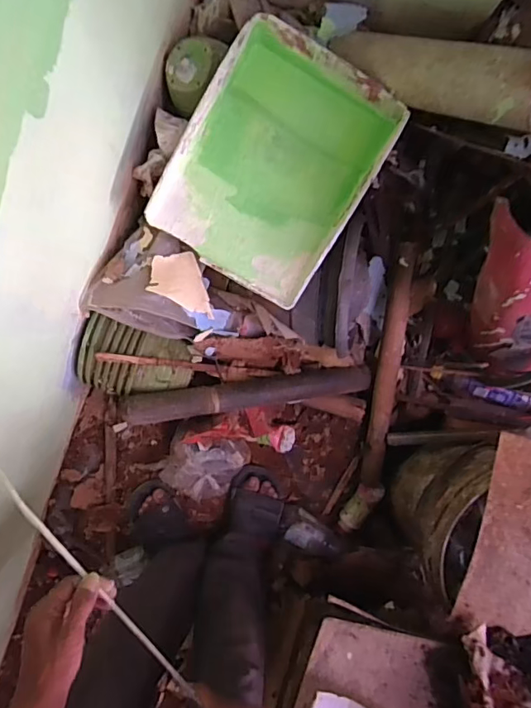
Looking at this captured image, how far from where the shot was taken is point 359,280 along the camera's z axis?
902mm

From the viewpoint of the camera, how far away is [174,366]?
0.926 metres

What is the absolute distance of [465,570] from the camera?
2.492 feet

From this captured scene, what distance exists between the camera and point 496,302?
719mm

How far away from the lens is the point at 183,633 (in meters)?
0.787

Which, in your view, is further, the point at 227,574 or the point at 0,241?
the point at 227,574

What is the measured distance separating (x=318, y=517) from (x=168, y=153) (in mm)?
795

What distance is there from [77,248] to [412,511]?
0.762 metres

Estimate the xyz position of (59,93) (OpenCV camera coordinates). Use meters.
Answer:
(-0.229, -0.287, 0.574)

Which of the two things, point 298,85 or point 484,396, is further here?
point 484,396

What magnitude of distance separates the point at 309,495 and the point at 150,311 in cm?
54.7

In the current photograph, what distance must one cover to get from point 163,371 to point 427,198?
574 mm

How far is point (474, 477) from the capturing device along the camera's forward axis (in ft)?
2.672

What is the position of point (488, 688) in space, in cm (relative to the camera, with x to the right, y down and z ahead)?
(31.5, 47.4, 68.7)

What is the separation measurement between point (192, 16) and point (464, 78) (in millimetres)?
492

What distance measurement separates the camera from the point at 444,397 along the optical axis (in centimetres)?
106.6

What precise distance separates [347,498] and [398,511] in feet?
0.358

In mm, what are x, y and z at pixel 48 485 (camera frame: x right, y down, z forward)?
(-439, 268, 978)

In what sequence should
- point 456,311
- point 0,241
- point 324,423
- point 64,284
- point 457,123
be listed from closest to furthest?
point 0,241, point 64,284, point 457,123, point 456,311, point 324,423

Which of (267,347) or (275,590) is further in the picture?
(275,590)

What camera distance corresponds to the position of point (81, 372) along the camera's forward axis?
0.905 meters

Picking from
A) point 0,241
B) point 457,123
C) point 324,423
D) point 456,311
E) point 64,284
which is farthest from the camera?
point 324,423

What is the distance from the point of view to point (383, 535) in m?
1.143
